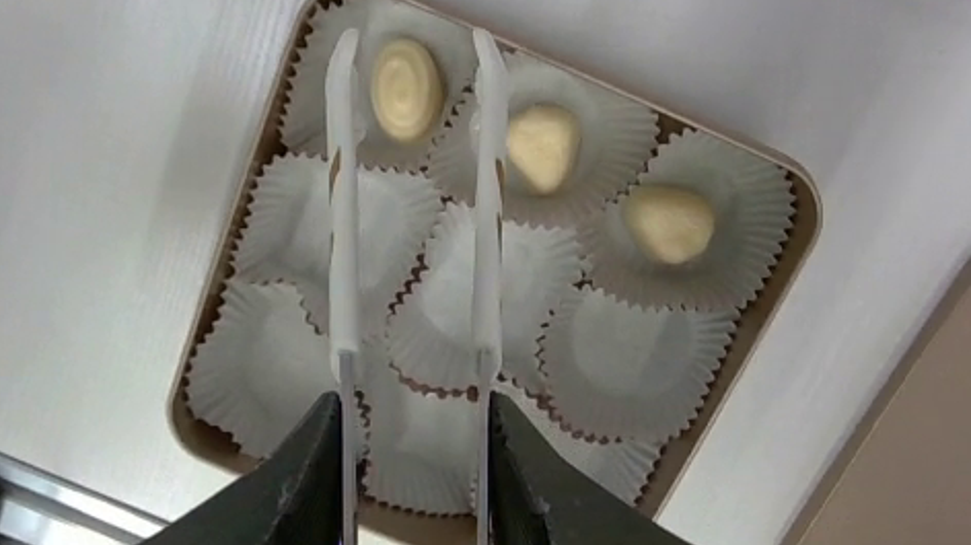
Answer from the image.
Is the paper cup at <626, 367> inside 300 mm of the manipulator's finger tips? Return JSON. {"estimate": true}
How far should I advance the hand so its fingertips are level with the pale round chocolate at <408, 79> in mm? Return JSON. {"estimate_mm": 169}
By how much, and which way, is the pale round chocolate at <408, 79> off to the side of the gripper in mm? Return JSON. Use signs: + is right. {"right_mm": -3}
